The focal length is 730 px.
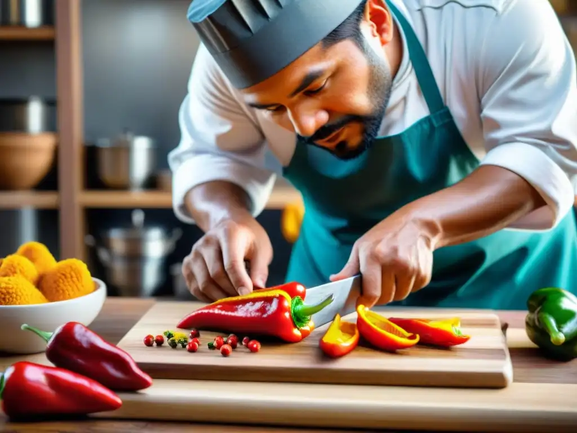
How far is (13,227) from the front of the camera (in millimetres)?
2977

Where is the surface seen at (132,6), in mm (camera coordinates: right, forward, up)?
(-613, 2871, 822)

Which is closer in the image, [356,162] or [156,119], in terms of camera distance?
[356,162]

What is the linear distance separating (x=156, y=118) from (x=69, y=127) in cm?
41

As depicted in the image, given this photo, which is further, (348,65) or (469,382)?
(348,65)

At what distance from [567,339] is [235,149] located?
798mm

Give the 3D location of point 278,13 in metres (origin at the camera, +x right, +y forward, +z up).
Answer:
(-0.02, 1.14, 0.31)

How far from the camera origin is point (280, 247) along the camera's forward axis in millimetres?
2928

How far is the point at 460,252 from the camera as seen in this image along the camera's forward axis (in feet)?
4.89

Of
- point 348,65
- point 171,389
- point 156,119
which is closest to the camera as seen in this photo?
point 171,389

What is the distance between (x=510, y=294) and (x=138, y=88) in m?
1.87

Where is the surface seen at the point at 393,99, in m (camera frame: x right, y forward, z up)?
(0.20, 1.39, 0.22)

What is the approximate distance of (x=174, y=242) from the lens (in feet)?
8.63

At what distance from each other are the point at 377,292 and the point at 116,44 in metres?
2.10

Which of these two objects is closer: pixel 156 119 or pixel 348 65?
pixel 348 65

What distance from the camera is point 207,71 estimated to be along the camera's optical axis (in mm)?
1502

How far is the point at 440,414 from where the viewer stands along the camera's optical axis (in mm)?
855

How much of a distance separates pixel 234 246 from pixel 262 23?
0.38 meters

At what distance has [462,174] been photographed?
1460mm

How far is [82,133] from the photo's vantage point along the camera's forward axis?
2867mm

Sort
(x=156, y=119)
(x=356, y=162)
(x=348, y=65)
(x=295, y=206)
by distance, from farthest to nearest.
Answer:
(x=156, y=119), (x=295, y=206), (x=356, y=162), (x=348, y=65)

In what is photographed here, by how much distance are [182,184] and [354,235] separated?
1.25 feet

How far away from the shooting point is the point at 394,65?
1389mm
